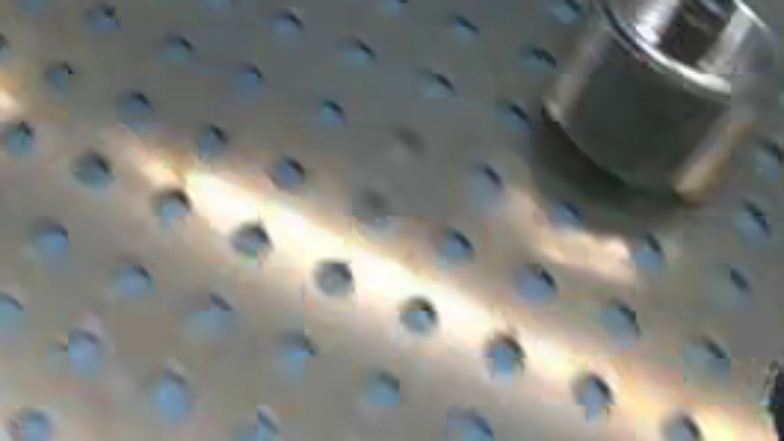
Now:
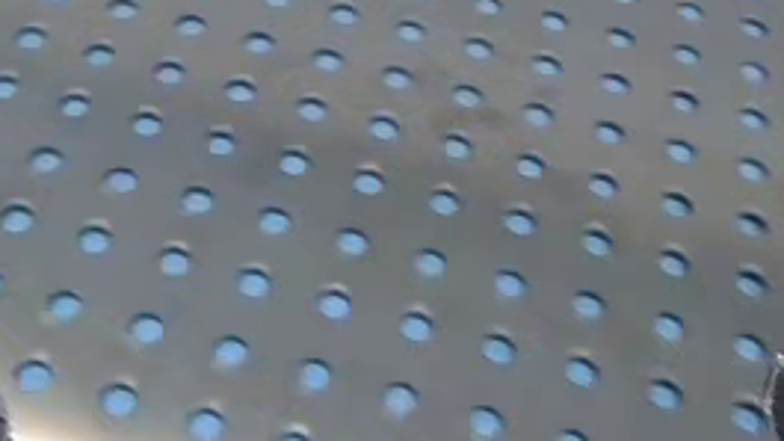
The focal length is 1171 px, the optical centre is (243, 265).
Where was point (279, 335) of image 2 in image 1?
out of view
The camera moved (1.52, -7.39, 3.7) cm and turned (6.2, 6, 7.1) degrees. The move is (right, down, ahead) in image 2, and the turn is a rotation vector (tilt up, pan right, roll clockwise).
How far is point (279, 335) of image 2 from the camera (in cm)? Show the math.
Match in image 1: out of view, so can't triangulate
Depth ≈ 23.7 cm
